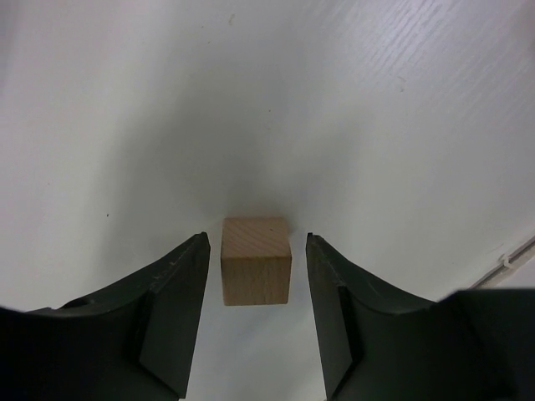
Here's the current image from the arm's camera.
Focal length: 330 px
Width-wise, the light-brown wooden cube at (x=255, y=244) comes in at 2.8cm.
